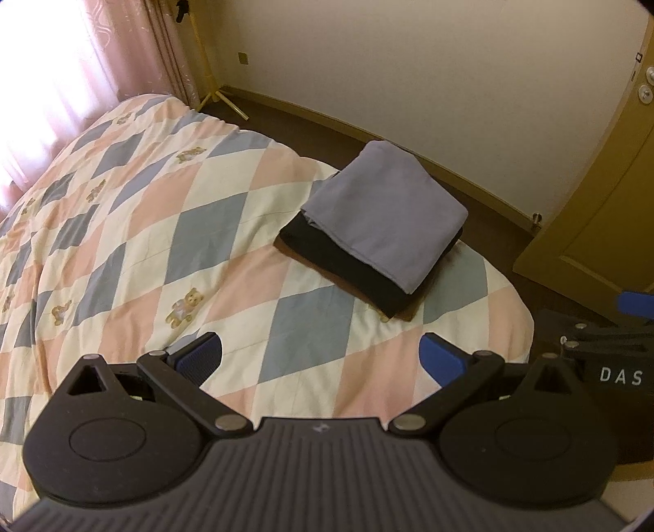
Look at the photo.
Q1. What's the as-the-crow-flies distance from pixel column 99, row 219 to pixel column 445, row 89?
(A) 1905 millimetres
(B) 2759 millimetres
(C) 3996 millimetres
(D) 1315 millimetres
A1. D

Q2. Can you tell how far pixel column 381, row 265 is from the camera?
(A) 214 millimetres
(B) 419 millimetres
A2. B

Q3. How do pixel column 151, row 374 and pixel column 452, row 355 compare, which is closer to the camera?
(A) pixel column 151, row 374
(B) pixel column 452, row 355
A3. A

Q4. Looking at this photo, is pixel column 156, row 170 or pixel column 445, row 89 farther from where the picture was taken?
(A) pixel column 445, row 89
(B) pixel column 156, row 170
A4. A

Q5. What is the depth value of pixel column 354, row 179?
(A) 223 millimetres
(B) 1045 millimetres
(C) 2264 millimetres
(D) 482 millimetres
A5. D

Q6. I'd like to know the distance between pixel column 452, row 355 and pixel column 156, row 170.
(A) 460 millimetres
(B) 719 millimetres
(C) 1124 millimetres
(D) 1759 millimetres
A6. B

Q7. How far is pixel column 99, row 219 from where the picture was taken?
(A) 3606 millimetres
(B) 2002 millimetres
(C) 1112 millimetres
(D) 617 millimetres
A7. D

